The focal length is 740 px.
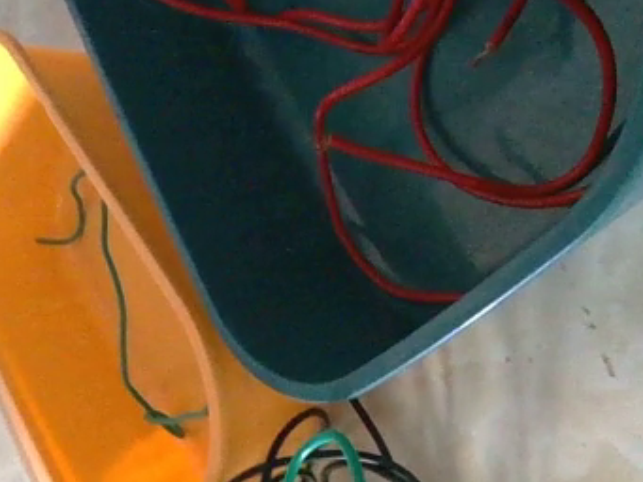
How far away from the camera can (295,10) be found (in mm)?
276

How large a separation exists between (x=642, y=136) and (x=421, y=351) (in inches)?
2.68

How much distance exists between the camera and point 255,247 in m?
0.247

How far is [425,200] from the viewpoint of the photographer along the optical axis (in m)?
0.244

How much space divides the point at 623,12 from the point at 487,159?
0.182 feet

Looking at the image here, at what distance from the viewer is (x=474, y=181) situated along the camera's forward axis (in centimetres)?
22.1

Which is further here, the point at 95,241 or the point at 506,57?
the point at 95,241

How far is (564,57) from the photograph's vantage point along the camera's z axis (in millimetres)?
202

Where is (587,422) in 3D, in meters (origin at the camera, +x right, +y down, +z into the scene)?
(0.078, 0.053, 0.213)

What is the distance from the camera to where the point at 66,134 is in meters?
0.286

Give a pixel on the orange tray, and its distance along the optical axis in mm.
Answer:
(31, 230), 422 mm

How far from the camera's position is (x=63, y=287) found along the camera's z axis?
0.420 metres

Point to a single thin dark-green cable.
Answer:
[123,324]

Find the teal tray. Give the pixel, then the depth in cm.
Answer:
(181, 155), 25.4 cm

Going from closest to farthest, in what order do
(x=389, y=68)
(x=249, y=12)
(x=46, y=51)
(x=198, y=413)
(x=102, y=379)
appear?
(x=389, y=68) → (x=249, y=12) → (x=46, y=51) → (x=198, y=413) → (x=102, y=379)

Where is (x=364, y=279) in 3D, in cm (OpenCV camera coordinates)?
(1.5, 1.4, 26.0)

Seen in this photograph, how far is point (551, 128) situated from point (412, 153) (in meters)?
0.051

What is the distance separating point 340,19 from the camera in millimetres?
259

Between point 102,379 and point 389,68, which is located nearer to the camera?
point 389,68

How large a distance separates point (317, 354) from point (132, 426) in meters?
0.193
